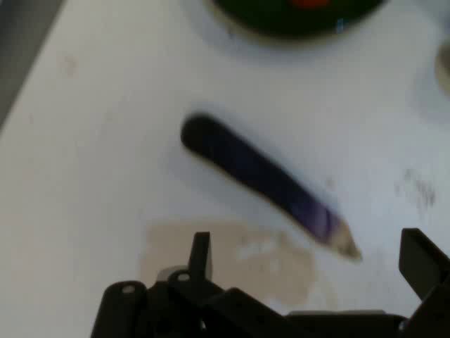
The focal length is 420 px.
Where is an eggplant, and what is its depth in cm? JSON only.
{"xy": [264, 180], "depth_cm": 39.6}
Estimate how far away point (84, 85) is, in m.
0.47
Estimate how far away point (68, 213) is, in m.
0.46
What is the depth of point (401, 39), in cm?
42.0
